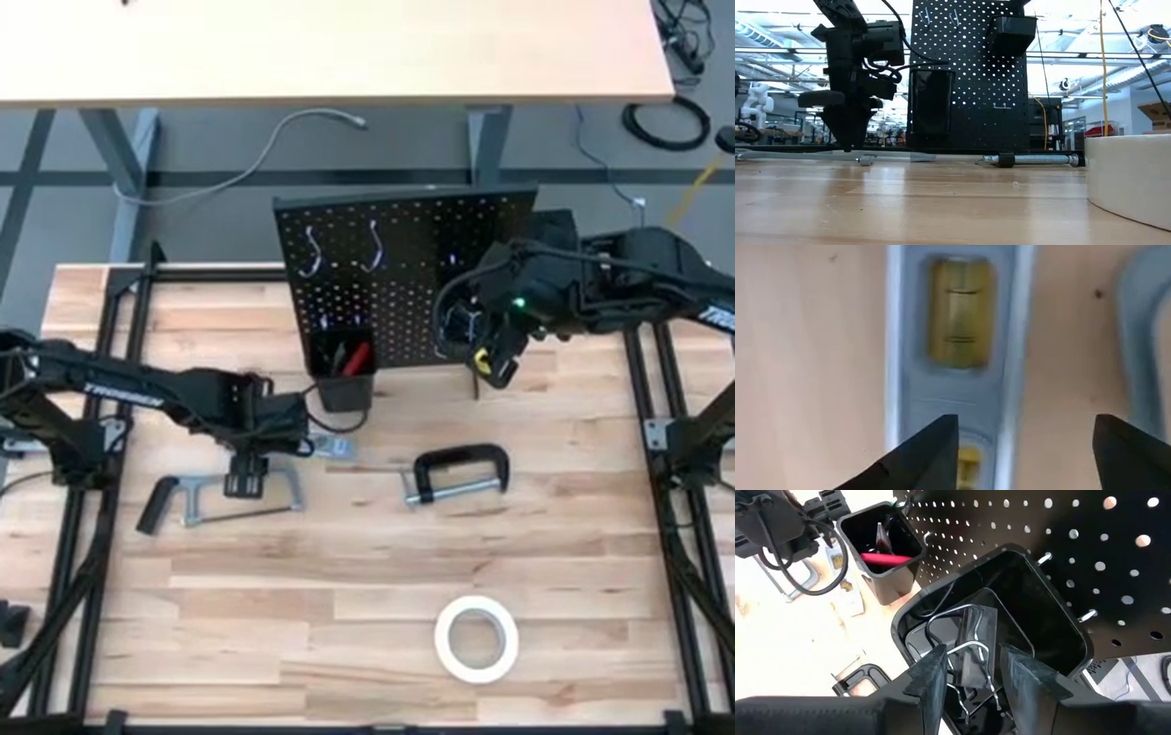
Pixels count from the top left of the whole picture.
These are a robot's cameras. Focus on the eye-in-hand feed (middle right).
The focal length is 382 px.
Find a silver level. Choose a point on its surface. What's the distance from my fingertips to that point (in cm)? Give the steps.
Where the fingertips would meet: at (1034, 433), depth ~ 11.0 cm
Silver level: at (955, 328), depth ~ 11.2 cm
Ahead = object depth - fingertip depth = 11.2 - 11.0 = 0.2 cm
Right of the fingertips ~ -2.3 cm
Down from the fingertips ~ -3.0 cm
Straight-line distance = sqrt(ahead**2 + right**2 + down**2) = sqrt(0.2**2 + (-2.3)**2 + (-3.0)**2) = 3.8 cm
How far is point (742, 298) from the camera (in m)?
0.130
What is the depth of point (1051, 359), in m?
0.121
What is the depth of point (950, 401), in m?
0.116
